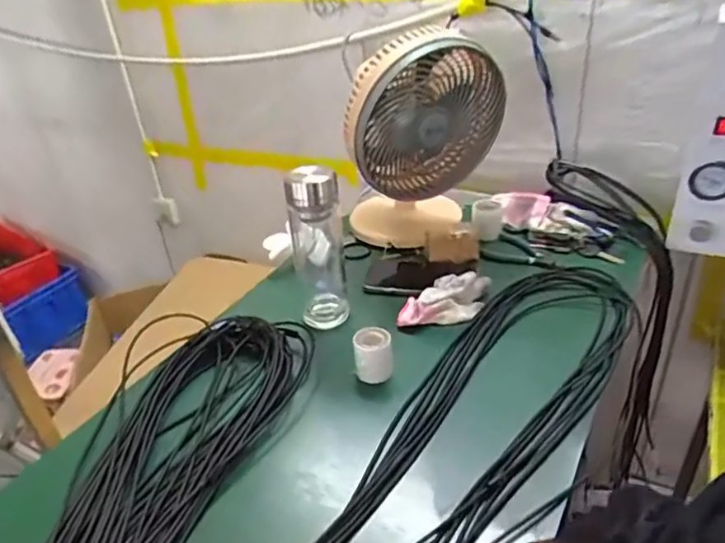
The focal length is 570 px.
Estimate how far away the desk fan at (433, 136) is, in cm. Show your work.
Endpoints: (421, 26), (421, 246)
Real size: about 33.7 cm
Size in the image = 246 - 26 = 220 px
Distance = focal length * real size / size in the image = 570 * 33.7 / 220 = 87.3 cm
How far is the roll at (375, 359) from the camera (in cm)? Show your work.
Endpoints: (372, 326), (372, 384)
Real size: about 7.0 cm
Size in the image = 384 - 326 = 58 px
Distance = focal length * real size / size in the image = 570 * 7.0 / 58 = 68.8 cm
